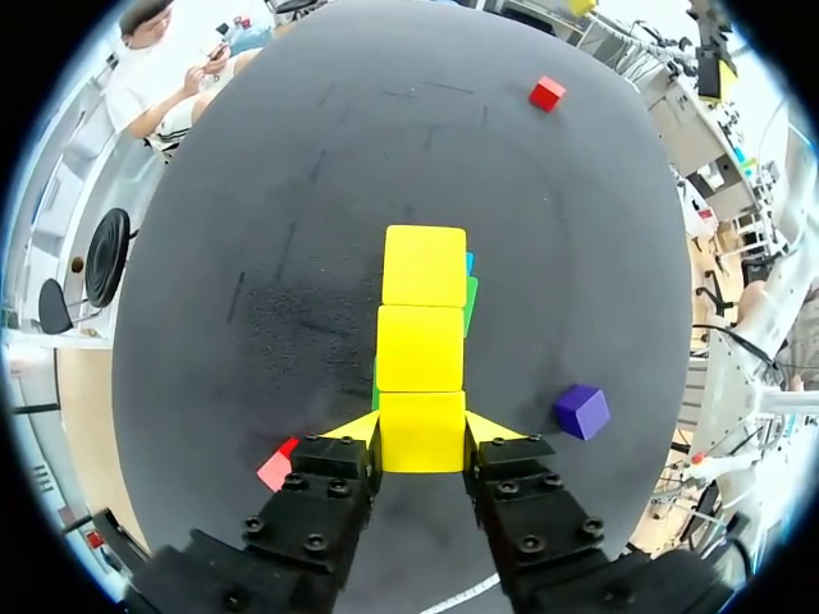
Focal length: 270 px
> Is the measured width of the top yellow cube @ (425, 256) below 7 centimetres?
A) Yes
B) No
A)
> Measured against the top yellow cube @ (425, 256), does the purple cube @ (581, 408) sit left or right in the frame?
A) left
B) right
B)
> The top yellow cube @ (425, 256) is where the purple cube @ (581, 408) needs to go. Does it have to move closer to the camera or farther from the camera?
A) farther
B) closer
B)
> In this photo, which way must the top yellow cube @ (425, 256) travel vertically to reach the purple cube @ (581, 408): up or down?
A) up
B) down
B)
